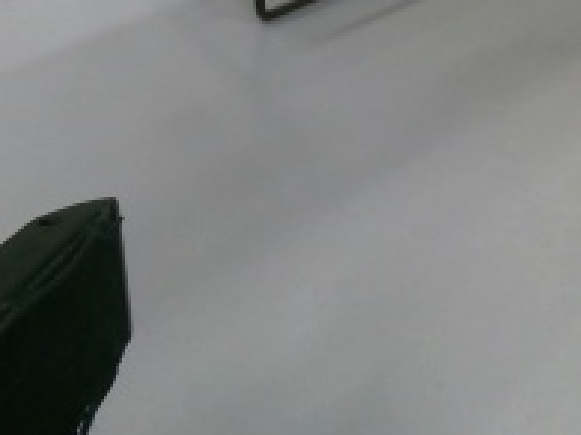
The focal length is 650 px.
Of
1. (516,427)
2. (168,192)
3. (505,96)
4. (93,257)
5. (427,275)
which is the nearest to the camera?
(93,257)

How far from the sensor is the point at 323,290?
193 millimetres

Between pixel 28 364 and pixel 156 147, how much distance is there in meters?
0.164

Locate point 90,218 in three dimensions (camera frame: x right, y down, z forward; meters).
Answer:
(-0.026, 0.000, 0.088)

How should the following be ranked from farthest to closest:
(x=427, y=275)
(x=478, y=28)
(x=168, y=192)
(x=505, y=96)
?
(x=478, y=28) > (x=505, y=96) > (x=168, y=192) > (x=427, y=275)

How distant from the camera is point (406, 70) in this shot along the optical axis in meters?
0.253

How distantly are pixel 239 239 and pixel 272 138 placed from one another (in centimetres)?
4.5

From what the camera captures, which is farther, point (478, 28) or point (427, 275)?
point (478, 28)

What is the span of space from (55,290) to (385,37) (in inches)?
8.58

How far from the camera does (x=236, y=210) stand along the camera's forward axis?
0.211 metres

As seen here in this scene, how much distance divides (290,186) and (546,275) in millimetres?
87

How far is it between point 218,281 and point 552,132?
13.3 cm

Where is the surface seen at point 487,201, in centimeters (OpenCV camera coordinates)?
(6.6, -0.6, 21.3)

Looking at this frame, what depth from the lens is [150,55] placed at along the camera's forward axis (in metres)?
0.258

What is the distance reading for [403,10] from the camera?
0.910 feet

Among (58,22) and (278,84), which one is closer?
(278,84)

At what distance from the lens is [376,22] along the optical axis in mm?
272

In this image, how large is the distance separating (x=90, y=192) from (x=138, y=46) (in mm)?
76

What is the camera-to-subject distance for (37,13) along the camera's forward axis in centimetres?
27.5

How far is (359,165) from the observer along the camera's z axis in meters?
0.223

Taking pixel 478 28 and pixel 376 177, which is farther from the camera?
pixel 478 28

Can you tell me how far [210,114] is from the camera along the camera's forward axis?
238mm

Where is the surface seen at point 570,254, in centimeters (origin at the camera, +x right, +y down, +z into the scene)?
(8.9, 1.2, 19.9)
